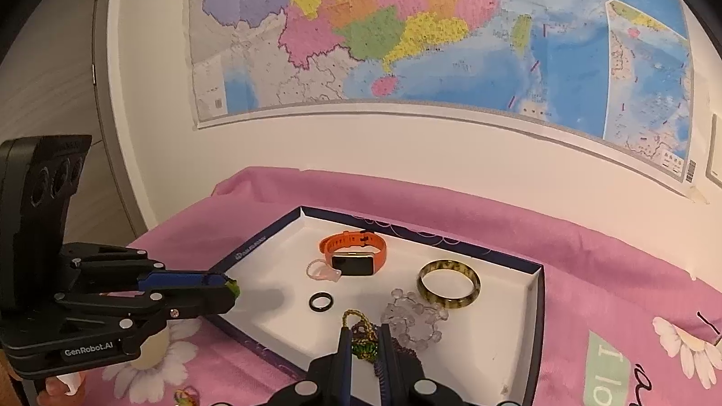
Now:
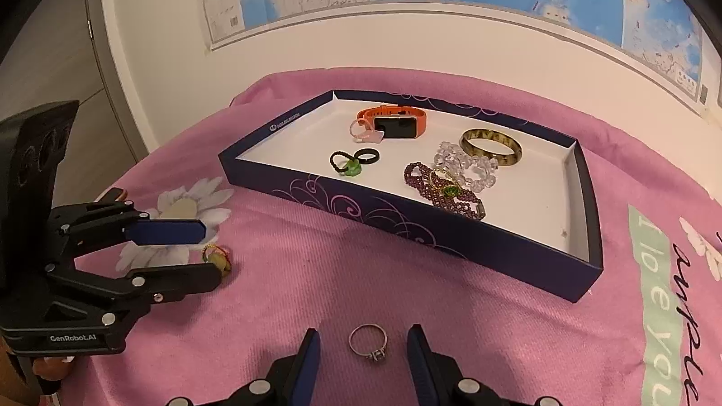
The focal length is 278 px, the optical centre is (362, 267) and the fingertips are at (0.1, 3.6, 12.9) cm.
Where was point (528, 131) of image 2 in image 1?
[490, 259]
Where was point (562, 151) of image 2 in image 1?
[526, 277]
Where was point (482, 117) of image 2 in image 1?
[444, 245]
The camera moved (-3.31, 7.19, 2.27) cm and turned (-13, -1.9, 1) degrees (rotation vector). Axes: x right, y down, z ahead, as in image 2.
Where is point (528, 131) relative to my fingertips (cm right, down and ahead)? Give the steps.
Match in image 1: (490, 259)
Lens distortion: too large to triangulate
Estimated depth: about 22.1 cm
Right of the camera: about 16.9 cm
Down from the camera: about -13.9 cm
Offset = (right, down, depth) - fingertips = (16.9, -13.9, 22.1) - (0.1, 3.6, 12.9) = (16.8, -17.5, 9.2) cm
Between the fingers? no
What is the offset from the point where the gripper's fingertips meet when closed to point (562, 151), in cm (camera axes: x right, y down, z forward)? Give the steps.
Match in image 1: (526, 277)
Lens distortion: too large to triangulate
Estimated depth: about 21.1 cm
Right of the camera: about 20.5 cm
Down from the camera: about -11.8 cm
Offset = (right, down, depth) - fingertips = (20.5, -11.8, 21.1) - (0.1, 3.6, 12.9) = (20.4, -15.4, 8.2) cm
Between the fingers? no
